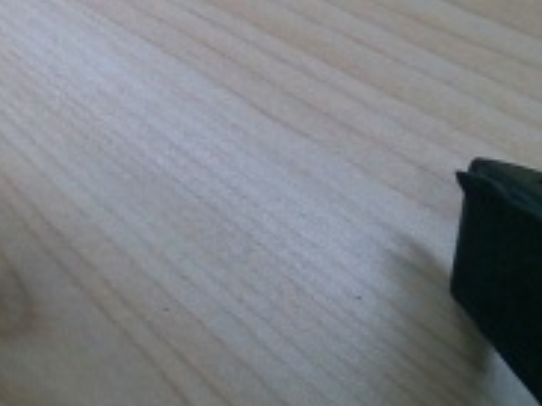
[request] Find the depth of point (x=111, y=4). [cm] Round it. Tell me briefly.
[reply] Relative to the camera, point (x=111, y=4) sits at a depth of 13 centimeters.
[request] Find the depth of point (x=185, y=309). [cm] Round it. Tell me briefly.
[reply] Relative to the camera, point (x=185, y=309) sits at a depth of 10 centimeters.
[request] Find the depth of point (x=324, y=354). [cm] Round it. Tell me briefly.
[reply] Relative to the camera, point (x=324, y=354) sits at a depth of 10 centimeters.
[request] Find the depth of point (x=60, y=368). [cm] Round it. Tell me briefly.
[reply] Relative to the camera, point (x=60, y=368) sits at a depth of 9 centimeters.
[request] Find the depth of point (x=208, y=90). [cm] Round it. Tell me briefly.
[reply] Relative to the camera, point (x=208, y=90) sits at a depth of 12 centimeters.
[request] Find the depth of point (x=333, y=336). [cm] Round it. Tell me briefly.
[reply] Relative to the camera, point (x=333, y=336) sits at a depth of 10 centimeters.
